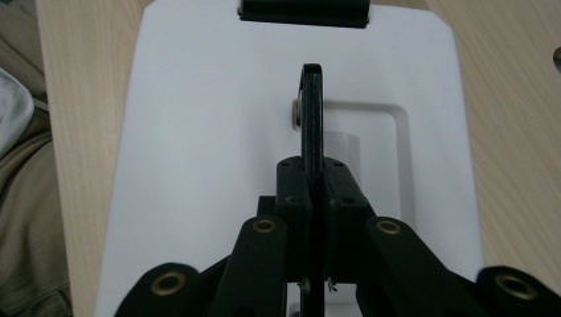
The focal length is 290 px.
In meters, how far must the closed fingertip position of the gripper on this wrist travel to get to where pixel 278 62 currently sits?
0.064

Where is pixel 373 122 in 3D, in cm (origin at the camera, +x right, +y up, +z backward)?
(4.6, 1.8, -14.0)

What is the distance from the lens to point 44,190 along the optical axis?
301 millimetres

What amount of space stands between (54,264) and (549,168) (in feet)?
1.671

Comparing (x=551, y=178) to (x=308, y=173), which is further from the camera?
(x=551, y=178)

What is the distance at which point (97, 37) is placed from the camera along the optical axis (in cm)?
27.3

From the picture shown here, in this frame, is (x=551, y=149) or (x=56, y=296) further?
(x=56, y=296)

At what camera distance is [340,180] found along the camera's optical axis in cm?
8.5

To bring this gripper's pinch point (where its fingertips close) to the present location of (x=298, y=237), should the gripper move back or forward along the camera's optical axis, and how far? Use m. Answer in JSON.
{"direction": "back", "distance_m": 0.038}

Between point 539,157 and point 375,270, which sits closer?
point 375,270

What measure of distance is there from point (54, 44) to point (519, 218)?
1.504 feet

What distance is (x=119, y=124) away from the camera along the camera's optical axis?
0.250 m

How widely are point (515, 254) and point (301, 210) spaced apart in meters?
0.276

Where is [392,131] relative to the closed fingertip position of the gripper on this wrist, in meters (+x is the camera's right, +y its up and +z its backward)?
(0.046, 0.022, -0.027)

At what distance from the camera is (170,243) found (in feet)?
0.352

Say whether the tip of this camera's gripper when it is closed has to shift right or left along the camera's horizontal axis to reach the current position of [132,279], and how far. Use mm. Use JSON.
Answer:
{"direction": "left", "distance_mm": 61}

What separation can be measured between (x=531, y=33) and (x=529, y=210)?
0.681ft

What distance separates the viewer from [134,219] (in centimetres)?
10.9

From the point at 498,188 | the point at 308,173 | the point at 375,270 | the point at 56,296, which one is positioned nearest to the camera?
the point at 375,270

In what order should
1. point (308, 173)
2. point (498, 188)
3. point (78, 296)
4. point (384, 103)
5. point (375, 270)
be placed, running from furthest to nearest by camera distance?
point (498, 188) > point (78, 296) > point (384, 103) > point (308, 173) > point (375, 270)

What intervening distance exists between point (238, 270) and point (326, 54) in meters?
0.117

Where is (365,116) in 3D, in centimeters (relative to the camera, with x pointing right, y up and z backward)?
(4.2, 2.1, -14.0)

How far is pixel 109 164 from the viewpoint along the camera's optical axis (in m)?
0.241

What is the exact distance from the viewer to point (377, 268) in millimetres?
60

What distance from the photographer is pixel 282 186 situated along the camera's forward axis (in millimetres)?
82

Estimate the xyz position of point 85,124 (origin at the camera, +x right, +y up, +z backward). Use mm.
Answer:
(-169, 30, -248)
